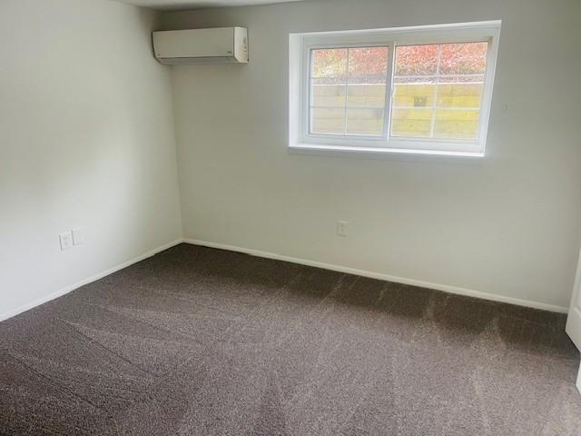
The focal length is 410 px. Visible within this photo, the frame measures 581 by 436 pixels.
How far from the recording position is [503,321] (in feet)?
8.58

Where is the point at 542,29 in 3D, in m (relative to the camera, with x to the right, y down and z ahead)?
(1.48, -1.11, 2.41)

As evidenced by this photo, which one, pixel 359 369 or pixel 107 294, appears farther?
pixel 107 294

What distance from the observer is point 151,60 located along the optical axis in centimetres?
344

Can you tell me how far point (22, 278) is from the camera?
271 centimetres

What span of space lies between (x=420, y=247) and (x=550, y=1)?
171cm

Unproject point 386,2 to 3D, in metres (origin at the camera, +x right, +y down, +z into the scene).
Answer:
(0.64, -1.45, 2.76)

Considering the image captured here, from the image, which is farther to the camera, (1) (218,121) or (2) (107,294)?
(1) (218,121)

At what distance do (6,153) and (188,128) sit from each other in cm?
151

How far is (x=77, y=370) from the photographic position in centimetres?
215

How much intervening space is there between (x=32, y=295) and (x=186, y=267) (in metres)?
1.12

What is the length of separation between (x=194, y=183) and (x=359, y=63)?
71.3 inches

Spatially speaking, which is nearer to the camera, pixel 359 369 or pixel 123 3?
pixel 359 369

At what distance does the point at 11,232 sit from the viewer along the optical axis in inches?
103

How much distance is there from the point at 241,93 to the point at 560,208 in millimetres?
2450

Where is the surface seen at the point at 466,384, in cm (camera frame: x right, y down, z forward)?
(88, 83, 204)

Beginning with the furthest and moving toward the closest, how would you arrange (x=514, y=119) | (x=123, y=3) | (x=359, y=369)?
(x=123, y=3) > (x=514, y=119) > (x=359, y=369)

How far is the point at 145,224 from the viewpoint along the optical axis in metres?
3.65

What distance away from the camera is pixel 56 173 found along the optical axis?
9.28ft

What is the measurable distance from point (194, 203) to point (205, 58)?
1332 mm

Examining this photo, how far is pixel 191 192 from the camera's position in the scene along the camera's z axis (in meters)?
3.90

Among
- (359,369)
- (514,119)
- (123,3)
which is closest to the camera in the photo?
(359,369)

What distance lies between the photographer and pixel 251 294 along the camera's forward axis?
299 centimetres
